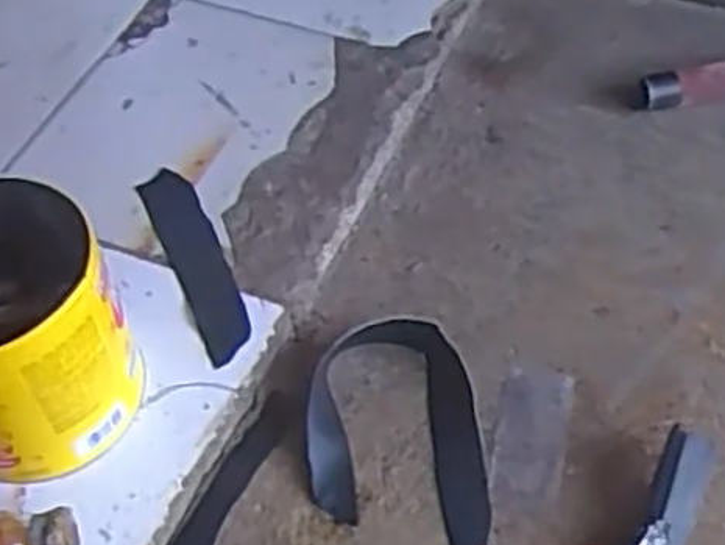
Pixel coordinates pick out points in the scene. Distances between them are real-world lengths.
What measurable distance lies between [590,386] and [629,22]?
0.406 meters

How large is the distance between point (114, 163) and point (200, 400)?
24.7 cm

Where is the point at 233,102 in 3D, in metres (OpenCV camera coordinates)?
(-0.115, -0.151, 0.963)

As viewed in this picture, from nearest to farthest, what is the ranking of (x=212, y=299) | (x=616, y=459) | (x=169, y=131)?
(x=616, y=459) < (x=212, y=299) < (x=169, y=131)

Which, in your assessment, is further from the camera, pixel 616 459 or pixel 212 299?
pixel 212 299

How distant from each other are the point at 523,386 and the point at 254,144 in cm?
31.8

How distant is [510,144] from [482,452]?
0.301 m

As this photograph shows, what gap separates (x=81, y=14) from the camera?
103.4 cm

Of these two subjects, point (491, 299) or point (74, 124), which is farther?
point (74, 124)

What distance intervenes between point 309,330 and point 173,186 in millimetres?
179

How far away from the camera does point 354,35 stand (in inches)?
39.43

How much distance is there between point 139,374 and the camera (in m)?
0.761

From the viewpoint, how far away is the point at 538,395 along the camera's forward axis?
0.780 meters

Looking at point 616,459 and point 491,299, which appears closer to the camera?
point 616,459

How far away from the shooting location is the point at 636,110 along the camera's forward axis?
94.2cm

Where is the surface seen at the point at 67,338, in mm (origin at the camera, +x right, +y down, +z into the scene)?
(-179, 40, 663)

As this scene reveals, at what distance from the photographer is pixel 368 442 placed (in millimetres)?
770

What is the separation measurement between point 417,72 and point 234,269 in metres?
0.270

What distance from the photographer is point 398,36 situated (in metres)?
1.003

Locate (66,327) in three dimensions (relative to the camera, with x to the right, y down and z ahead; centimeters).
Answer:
(-17.7, 3.3, 65.3)

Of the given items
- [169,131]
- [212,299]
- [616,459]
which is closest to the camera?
[616,459]

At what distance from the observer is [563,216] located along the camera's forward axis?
0.883m

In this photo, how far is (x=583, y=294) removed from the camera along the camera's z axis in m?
0.827
